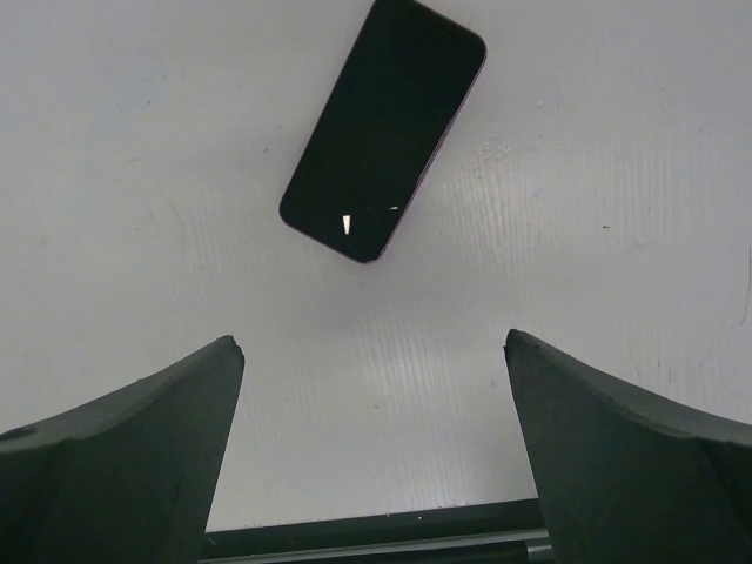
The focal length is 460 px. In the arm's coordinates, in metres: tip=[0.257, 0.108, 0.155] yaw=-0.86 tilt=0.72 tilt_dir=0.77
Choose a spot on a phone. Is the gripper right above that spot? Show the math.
Phone: pixel (414, 64)
Going straight down, the gripper lands at: (389, 278)
Error right in the image: about 0.015 m
Error up in the image: about 0.124 m
Image right, in the arm's axes = (cos(yaw), sin(yaw)) = (cos(-0.86), sin(-0.86)) = (0.652, -0.758)
Image up, in the arm's axes = (-sin(yaw), cos(yaw)) = (0.758, 0.652)
Move = error right * image right + error up * image up = 0.015 * (0.652, -0.758) + 0.124 * (0.758, 0.652) = (0.104, 0.069) m
New position = tip + move = (0.257, 0.108) + (0.104, 0.069) = (0.361, 0.177) m
Length of the move = sqrt(0.104^2 + 0.069^2) = 0.125 m
Lined up (within 0.02 m)? 0.125 >= 0.02, so no
